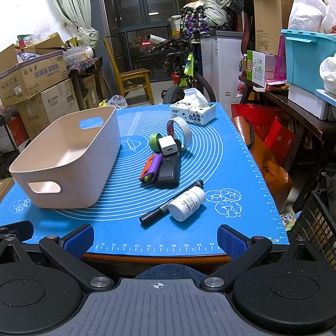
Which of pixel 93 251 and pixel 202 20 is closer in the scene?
pixel 93 251

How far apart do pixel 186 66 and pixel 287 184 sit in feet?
3.347

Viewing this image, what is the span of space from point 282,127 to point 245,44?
2.558 ft

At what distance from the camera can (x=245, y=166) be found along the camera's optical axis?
0.428 metres

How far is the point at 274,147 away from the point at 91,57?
1.806 meters

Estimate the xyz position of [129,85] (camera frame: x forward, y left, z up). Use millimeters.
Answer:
(2359, 498, 1093)

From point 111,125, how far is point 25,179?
0.240 meters

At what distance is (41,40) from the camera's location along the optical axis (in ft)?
4.226

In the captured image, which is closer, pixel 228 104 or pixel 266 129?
pixel 266 129

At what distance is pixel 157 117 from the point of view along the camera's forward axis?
0.710 meters

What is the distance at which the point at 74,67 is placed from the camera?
1.199 meters

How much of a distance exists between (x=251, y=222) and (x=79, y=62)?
163.4 centimetres

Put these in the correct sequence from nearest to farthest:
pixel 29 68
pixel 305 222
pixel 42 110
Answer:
pixel 305 222 → pixel 29 68 → pixel 42 110

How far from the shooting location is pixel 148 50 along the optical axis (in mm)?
2924

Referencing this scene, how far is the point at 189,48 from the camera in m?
1.355

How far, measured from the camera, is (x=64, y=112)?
1.188 meters

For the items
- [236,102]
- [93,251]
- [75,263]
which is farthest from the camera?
[236,102]

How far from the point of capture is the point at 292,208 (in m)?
0.836

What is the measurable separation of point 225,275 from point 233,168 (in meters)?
0.392

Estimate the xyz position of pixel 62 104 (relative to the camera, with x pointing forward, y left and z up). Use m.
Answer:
(1.158, 0.727, 0.456)

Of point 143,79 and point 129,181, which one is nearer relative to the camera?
point 129,181

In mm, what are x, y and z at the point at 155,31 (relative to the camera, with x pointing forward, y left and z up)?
(2698, 181, 2352)

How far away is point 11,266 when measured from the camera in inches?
1.91
